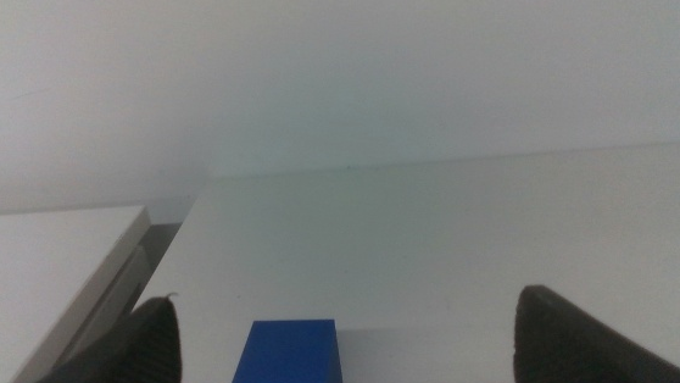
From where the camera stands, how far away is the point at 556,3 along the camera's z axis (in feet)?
1.796

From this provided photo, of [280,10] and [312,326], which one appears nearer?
[312,326]

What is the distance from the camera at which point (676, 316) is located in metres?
0.374

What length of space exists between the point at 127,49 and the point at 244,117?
13.9 centimetres

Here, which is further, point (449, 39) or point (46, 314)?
point (449, 39)

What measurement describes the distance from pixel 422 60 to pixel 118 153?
357 millimetres

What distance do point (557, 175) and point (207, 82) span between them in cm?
37.9

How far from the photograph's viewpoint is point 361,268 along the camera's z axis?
46.1cm

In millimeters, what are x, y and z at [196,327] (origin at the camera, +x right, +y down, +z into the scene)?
(-108, 102, 415)

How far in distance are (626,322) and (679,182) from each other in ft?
0.743

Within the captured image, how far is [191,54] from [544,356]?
1.773 feet

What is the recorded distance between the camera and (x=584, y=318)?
4.00 inches

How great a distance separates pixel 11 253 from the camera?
53.6 cm

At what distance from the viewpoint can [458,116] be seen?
60.4 cm

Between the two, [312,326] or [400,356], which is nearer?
[312,326]

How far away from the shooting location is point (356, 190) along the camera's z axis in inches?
23.12

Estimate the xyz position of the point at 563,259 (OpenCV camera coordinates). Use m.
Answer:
(0.177, 0.054, 0.444)

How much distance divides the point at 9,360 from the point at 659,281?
475 millimetres

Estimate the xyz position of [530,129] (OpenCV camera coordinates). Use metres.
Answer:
(0.208, -0.067, 0.609)

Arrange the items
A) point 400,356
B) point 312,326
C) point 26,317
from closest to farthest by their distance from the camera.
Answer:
point 312,326 → point 400,356 → point 26,317

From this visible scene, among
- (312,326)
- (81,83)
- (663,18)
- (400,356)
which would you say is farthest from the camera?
(81,83)

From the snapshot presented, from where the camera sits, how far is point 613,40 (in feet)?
1.847

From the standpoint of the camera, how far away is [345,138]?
619 mm
